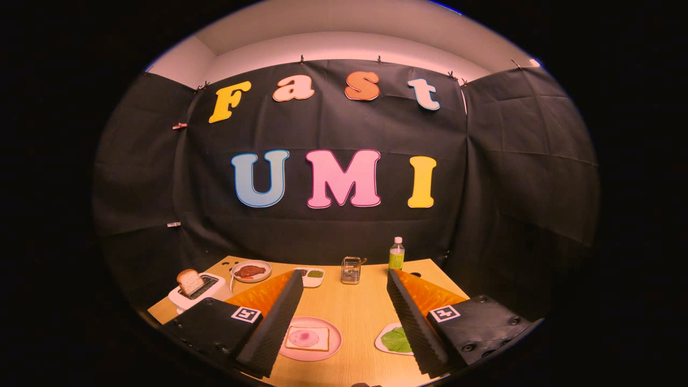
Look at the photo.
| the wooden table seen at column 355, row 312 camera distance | 46.3 cm |
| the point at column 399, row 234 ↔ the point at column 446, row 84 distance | 129.2 cm |
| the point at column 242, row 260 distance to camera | 82.6 cm |
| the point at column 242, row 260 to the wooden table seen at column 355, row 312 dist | 73.2 cm |
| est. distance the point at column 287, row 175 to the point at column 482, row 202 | 110.8 cm |
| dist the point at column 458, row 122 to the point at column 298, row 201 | 115.0 cm |
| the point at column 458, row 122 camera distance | 89.9 cm |
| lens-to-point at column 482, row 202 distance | 83.7 cm |
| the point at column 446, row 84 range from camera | 87.9 cm |
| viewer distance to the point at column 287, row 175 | 81.5 cm |
